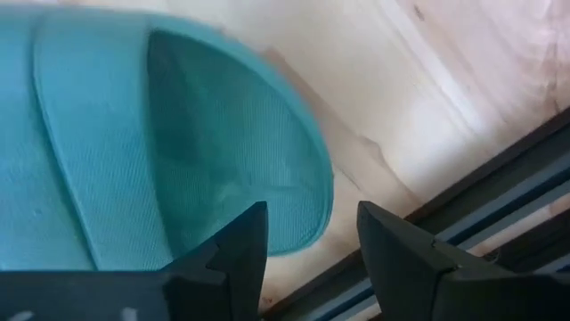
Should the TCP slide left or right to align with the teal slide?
left
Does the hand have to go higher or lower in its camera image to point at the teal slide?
up
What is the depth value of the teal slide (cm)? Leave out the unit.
8.6
